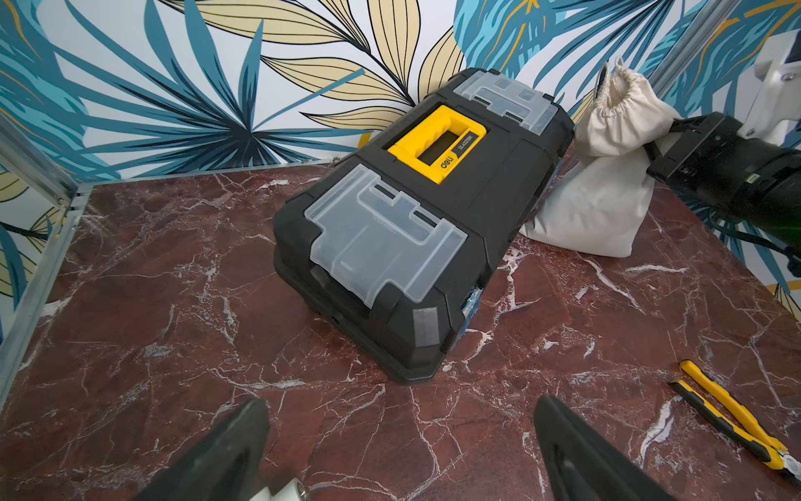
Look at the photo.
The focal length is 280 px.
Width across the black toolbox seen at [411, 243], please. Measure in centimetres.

Roughly 18cm.

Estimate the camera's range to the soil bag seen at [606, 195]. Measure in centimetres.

Roughly 39cm.

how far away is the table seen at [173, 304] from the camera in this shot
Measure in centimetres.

Roughly 38cm.

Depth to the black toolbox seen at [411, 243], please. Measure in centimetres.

Roughly 24cm.

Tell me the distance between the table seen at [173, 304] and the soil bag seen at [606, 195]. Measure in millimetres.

Roughly 608mm.

